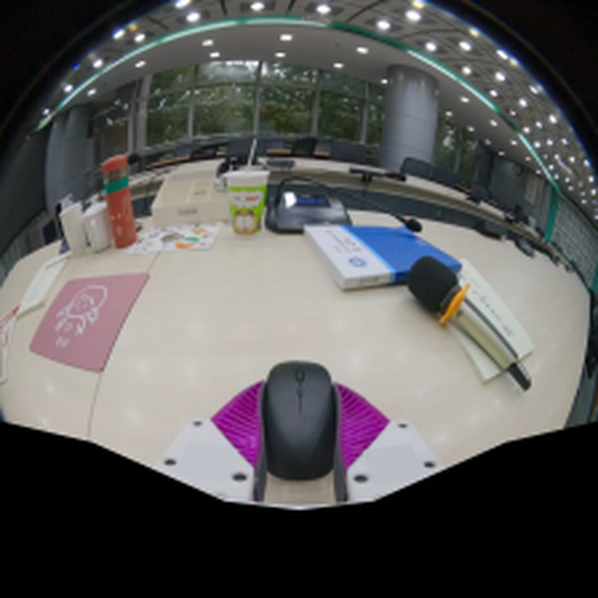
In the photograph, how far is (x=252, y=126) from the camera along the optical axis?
385.5 cm

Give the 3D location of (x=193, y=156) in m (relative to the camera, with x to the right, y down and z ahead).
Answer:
(-1.182, -1.587, 2.051)

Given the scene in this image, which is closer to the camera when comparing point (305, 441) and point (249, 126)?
point (305, 441)

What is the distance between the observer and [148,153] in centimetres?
338.3

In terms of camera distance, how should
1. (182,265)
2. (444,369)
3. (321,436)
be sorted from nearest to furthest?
(321,436), (444,369), (182,265)

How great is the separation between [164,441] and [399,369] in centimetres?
25.6

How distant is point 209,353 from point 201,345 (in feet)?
0.05

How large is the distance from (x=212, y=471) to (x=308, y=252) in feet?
1.34

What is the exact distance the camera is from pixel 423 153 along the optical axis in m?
2.95

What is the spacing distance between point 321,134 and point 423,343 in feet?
18.16

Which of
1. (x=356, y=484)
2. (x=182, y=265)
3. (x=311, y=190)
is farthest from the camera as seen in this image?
(x=311, y=190)

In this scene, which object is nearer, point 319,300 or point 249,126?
point 319,300

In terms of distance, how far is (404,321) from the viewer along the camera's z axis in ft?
1.00

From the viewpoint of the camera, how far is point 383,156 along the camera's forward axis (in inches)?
134.80

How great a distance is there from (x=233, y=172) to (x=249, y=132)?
15.983ft

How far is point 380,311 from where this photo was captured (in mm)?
320

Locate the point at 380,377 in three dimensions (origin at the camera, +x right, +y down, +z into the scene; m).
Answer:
(0.088, 0.086, 0.232)

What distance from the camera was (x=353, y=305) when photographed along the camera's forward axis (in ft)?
1.07

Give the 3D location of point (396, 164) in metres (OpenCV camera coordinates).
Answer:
(1.644, -2.272, 3.232)

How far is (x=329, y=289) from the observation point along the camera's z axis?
1.148 feet

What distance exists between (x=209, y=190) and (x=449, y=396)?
2.122 ft

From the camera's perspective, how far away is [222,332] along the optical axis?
26.7cm

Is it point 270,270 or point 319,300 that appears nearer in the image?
point 319,300
